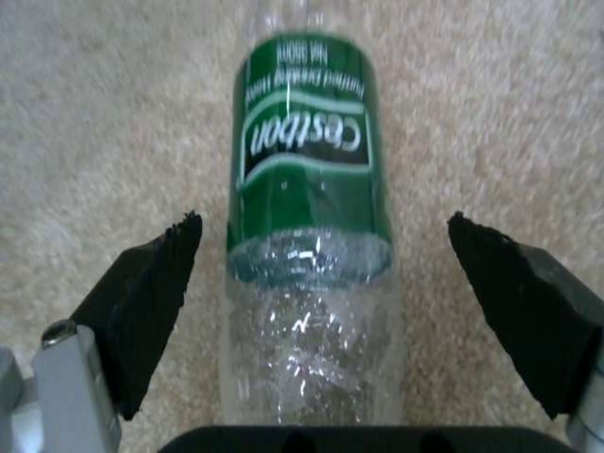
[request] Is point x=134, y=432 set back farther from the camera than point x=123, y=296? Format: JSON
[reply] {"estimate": true}
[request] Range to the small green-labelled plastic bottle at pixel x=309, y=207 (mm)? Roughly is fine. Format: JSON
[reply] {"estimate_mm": 94}
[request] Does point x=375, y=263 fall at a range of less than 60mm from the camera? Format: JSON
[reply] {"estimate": false}
